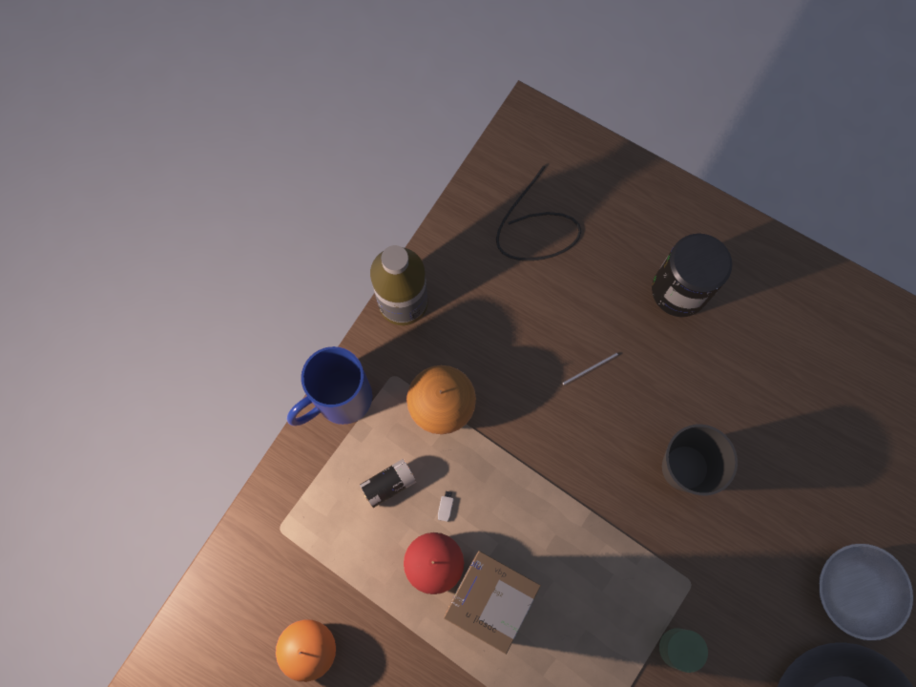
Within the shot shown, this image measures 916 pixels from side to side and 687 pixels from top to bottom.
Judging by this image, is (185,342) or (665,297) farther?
(185,342)

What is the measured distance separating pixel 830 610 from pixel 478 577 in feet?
1.505

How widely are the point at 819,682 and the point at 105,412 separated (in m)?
1.334

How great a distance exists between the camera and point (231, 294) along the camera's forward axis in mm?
1785

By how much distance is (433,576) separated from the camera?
993 millimetres

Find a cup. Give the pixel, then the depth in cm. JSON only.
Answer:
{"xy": [699, 460], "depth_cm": 108.8}

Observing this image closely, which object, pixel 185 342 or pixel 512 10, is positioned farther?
pixel 512 10

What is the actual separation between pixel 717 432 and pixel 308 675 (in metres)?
0.539

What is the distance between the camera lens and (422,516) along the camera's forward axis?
3.517 ft

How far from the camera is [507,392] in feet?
3.658

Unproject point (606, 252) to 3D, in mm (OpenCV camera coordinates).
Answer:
(196, -120, 1165)

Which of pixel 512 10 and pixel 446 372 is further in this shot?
pixel 512 10

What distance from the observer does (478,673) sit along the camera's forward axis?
3.363 feet

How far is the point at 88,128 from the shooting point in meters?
1.883

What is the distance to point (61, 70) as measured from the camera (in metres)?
1.920

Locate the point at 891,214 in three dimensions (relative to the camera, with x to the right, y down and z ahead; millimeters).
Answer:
(900, -268, 1831)

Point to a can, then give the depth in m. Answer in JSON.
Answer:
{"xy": [691, 275], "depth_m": 1.040}

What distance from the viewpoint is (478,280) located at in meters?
1.154

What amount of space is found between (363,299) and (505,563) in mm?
844
